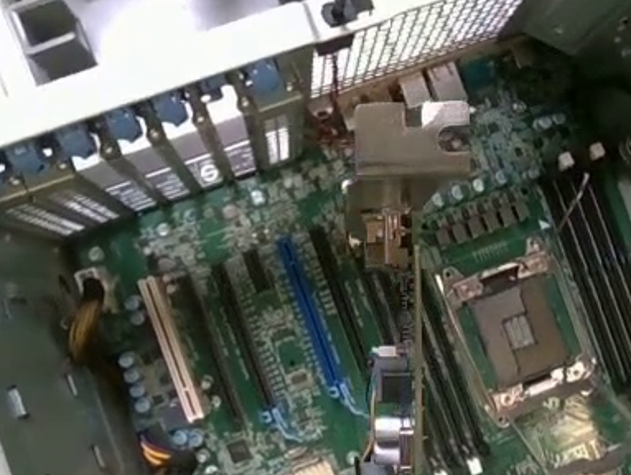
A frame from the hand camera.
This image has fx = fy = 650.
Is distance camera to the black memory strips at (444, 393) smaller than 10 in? No
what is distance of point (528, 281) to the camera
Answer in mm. 391 mm
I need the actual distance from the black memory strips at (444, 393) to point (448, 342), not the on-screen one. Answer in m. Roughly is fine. 0.03 m
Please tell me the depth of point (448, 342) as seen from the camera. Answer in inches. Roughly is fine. 15 in
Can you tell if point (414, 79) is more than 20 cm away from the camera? Yes
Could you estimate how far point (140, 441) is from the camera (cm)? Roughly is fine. 35 cm
